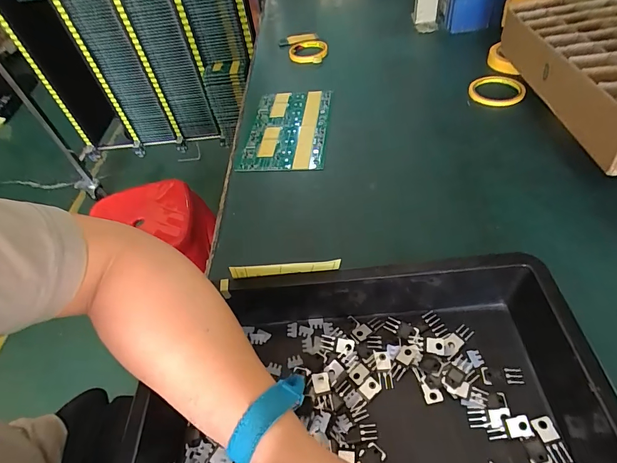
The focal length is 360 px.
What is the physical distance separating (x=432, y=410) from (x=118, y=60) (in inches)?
58.56

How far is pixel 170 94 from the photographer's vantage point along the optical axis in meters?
1.40

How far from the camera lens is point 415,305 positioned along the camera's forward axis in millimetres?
388

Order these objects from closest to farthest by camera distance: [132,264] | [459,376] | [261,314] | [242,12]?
[132,264] < [459,376] < [261,314] < [242,12]

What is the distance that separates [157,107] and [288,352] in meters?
1.31

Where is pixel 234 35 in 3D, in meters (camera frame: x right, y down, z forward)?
(-0.260, -0.685, 1.253)

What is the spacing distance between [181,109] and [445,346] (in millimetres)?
1377

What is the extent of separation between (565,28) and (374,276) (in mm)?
524

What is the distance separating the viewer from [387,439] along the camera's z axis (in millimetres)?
314

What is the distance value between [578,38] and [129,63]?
1326mm

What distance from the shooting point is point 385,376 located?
0.35 meters

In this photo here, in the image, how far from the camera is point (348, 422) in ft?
1.05

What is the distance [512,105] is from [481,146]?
14.1cm

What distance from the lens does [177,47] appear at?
1228 mm

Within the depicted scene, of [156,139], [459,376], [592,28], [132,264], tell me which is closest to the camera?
[132,264]

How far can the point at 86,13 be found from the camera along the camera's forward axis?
1.22m

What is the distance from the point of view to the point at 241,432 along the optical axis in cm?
22.9

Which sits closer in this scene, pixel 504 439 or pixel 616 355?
pixel 504 439

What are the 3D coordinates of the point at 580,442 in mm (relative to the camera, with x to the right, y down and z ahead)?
(222, 173, 293)

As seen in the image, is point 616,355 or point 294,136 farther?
point 294,136

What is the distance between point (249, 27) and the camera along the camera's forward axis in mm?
1203

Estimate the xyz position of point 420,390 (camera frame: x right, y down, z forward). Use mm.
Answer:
(105, 149, 335)

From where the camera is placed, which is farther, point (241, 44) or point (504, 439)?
point (241, 44)
